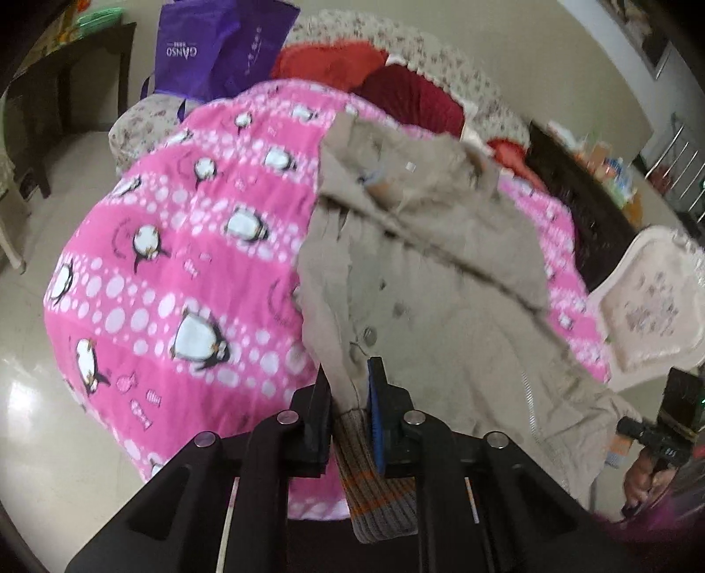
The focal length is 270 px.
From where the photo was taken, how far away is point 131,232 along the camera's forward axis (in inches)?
8.34

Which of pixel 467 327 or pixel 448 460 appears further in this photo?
pixel 467 327

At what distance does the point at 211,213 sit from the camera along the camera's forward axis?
27.0 cm

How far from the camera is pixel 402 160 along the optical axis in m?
0.413

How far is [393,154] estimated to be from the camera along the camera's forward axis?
40.9cm

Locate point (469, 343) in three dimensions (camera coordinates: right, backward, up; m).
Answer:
(0.139, -0.299, -0.057)

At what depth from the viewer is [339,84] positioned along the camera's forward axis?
28.24 inches

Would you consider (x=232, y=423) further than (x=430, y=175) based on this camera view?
No

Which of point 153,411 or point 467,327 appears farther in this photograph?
point 467,327

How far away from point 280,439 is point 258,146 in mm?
403

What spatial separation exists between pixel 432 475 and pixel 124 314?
255mm

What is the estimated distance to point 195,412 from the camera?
170mm

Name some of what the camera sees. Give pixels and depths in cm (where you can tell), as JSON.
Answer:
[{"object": "pink penguin blanket", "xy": [176, 264], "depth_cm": 22.4}, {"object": "beige jacket", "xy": [440, 282], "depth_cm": 33.7}, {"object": "dark cabinet", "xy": [585, 207]}, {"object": "purple bag", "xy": [211, 44]}, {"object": "pale chair", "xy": [648, 299]}]

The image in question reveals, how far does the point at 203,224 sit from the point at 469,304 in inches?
13.38

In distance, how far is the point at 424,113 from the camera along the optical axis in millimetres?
744

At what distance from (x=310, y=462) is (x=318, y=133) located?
45.6 cm

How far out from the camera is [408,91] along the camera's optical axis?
2.372 ft

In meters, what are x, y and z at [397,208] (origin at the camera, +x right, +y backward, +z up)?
(0.060, -0.348, 0.117)
